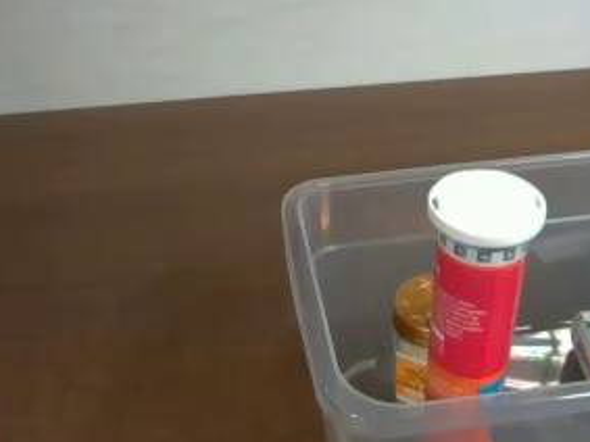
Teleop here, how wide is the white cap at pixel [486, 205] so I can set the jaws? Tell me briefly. For the white cap at pixel [486, 205], the width is 3.4 centimeters.
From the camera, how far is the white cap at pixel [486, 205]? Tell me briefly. The white cap at pixel [486, 205] lies at roughly 20.2 centimeters from the camera.
